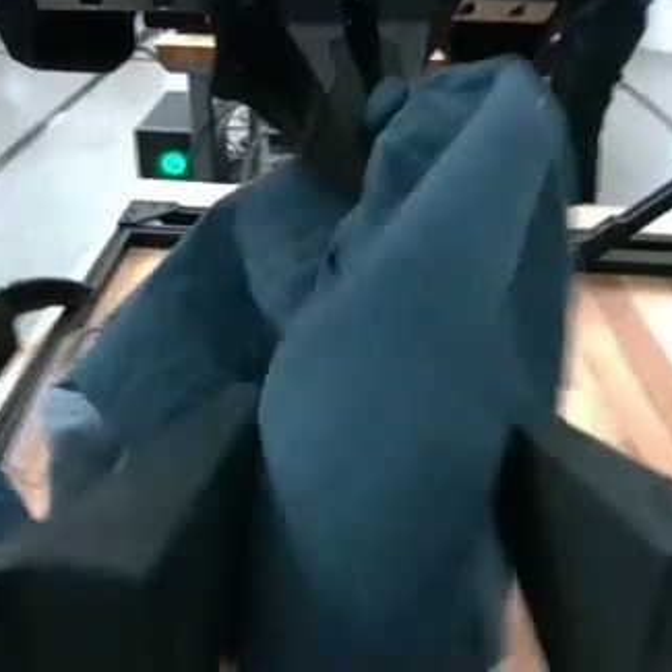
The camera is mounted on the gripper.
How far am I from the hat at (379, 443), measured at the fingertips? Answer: Something like 2.1 centimeters.
